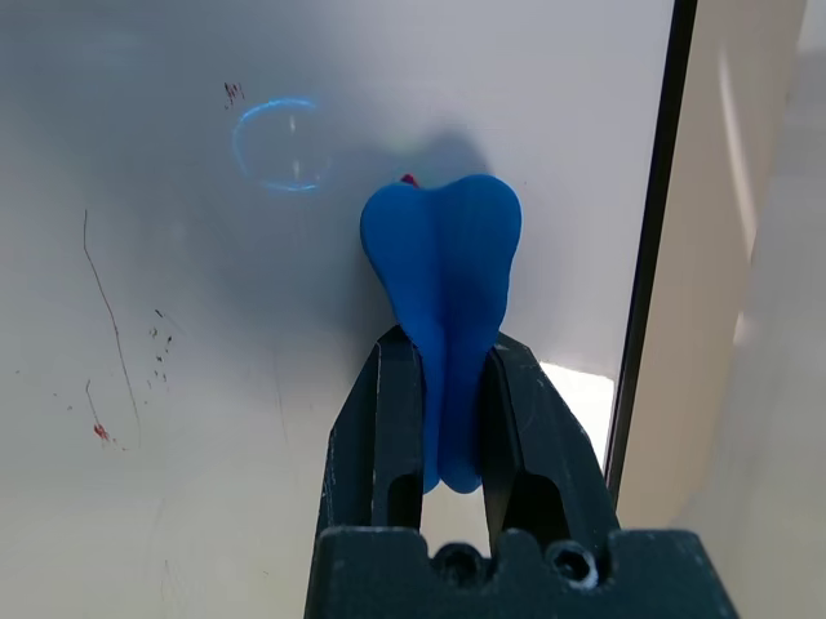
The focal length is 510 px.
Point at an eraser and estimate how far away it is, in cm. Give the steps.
Location: (443, 257)
Endpoints: (437, 187), (470, 491)
Apparent span = sqrt((470 - 437)^2 + (491 - 187)^2) = 306 px
Physical span: about 6.8 cm
Distance = focal length * physical span / apparent span = 510 * 6.8 / 306 = 11.3 cm
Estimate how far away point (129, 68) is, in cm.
10.9
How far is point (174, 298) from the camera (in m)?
0.130
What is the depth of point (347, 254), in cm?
13.9
